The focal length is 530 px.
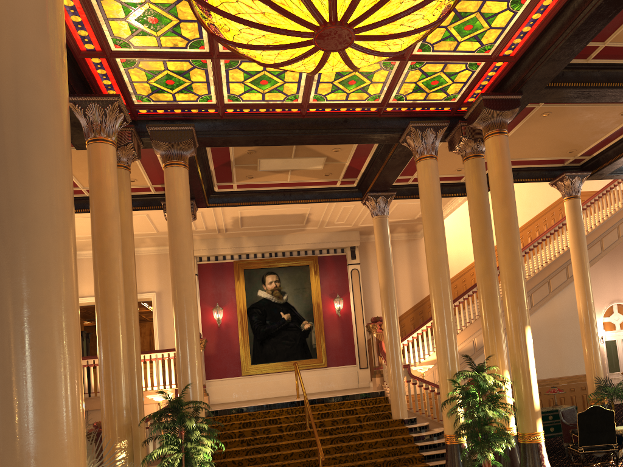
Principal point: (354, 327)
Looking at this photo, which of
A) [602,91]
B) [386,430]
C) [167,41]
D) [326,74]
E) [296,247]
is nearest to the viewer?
[167,41]

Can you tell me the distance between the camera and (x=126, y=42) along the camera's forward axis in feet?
20.4

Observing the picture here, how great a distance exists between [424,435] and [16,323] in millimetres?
9359

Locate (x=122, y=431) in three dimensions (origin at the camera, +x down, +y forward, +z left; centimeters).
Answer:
(128, 654, 283)

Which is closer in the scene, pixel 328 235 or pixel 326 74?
pixel 326 74

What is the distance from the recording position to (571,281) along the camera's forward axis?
45.7 feet

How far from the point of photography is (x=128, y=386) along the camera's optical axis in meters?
6.69

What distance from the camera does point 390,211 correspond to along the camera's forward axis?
14.5 meters

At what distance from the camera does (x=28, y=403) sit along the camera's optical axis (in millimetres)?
2026

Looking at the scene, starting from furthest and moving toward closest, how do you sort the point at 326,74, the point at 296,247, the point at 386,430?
the point at 296,247 → the point at 386,430 → the point at 326,74

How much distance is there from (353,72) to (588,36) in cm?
301

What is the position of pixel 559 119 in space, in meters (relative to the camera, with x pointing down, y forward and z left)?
(-3.78, 9.60, -3.69)

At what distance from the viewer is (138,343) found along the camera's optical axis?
7541 mm

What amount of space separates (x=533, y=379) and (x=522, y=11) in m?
4.77

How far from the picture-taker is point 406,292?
55.8 feet

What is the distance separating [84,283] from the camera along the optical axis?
1524 centimetres

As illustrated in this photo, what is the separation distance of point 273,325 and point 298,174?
5.96 metres

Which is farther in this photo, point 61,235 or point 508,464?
point 508,464

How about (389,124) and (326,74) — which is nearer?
(326,74)

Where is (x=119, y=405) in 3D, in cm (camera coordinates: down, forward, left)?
(96, 656, 288)

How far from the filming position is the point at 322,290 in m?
16.3

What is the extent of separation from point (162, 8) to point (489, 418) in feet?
21.1

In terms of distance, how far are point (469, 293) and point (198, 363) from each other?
779 centimetres
